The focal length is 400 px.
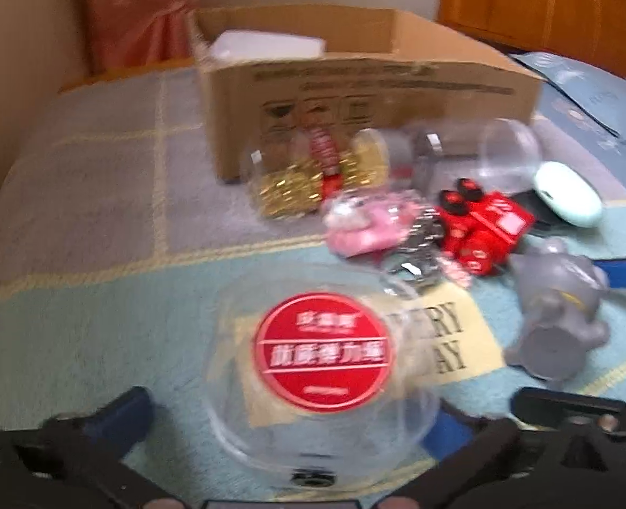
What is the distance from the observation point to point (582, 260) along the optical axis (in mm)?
159

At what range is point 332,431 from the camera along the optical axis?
102 mm

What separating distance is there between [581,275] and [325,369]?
131 millimetres

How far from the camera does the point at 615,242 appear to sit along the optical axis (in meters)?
0.245

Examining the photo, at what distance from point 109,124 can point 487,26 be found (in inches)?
41.75

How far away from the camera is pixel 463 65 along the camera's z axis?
224 mm

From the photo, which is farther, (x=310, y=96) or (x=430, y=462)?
(x=310, y=96)

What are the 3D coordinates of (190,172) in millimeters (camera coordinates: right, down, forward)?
(-78, -54, 247)

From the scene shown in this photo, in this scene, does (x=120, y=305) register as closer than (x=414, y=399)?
No

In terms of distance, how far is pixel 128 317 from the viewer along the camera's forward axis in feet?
0.544

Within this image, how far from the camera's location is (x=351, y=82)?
214mm

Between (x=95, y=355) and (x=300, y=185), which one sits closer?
(x=95, y=355)

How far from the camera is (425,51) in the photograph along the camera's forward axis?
0.390 m

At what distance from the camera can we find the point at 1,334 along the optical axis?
5.85 inches

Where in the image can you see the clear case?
[318, 366]

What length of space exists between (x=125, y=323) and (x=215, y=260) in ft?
0.180

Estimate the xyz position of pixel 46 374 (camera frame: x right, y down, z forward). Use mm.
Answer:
(-116, 50, 140)

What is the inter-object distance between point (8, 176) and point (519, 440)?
1.124 ft
